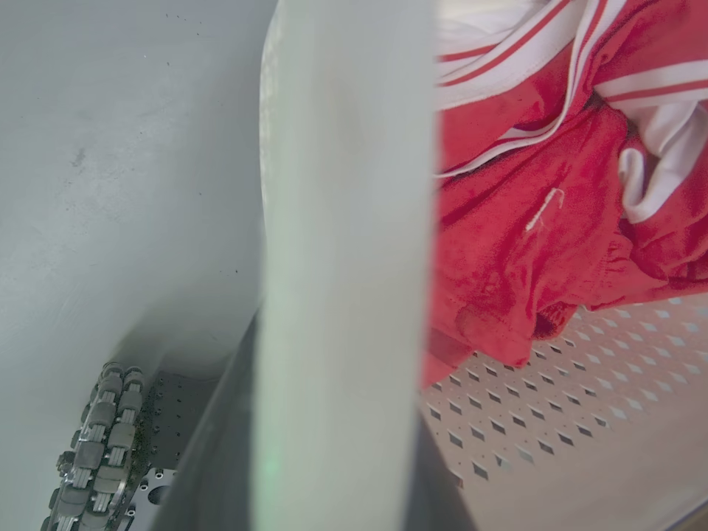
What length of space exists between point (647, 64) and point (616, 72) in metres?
0.012

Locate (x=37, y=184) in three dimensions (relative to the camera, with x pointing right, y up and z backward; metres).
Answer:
(-0.295, 0.076, -0.303)

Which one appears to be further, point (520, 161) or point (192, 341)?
point (192, 341)

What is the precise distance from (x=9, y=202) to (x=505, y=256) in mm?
417

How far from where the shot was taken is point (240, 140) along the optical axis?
355 mm

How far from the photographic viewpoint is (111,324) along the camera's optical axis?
1.222 feet

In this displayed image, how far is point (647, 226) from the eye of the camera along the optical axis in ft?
0.603

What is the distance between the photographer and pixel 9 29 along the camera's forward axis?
0.257 metres

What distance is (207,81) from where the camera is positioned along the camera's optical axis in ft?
1.071

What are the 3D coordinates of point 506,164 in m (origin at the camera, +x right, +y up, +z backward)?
(0.079, 0.053, -0.193)

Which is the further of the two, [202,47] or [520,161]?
[202,47]

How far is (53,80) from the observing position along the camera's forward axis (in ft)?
0.922

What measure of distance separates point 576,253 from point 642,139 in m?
0.062

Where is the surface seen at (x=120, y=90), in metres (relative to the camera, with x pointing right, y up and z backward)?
(-0.213, 0.161, -0.303)

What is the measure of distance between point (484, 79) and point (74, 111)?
34.1 centimetres

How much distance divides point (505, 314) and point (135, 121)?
349 millimetres

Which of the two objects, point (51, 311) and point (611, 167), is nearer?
point (611, 167)

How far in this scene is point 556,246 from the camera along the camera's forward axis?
19.5 cm

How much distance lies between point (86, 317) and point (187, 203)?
0.166 meters

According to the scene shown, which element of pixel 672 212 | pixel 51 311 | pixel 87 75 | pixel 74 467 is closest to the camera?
pixel 672 212

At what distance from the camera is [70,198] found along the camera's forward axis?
31.7 cm

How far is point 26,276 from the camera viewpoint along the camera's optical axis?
325mm

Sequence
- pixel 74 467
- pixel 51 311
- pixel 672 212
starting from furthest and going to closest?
1. pixel 51 311
2. pixel 74 467
3. pixel 672 212
